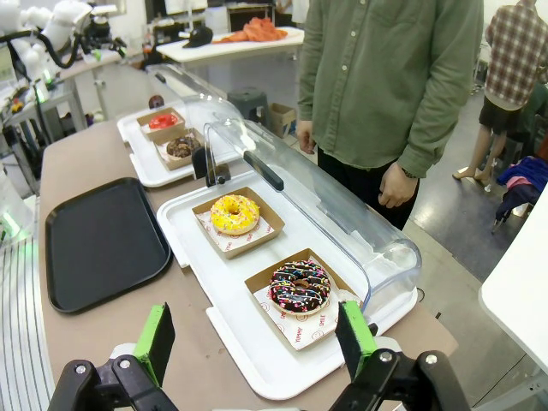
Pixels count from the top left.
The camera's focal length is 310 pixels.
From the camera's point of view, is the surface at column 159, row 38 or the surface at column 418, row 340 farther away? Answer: The surface at column 159, row 38.
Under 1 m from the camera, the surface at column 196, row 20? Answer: No.
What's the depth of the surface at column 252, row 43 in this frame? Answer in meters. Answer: 1.65 m.
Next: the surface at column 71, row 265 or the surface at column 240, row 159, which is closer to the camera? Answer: The surface at column 71, row 265.
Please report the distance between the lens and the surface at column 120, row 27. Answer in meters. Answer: 2.92 m.
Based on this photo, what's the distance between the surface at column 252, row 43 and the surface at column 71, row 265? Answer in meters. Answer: 1.60 m.
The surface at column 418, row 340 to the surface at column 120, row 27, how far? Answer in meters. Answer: 4.02 m.
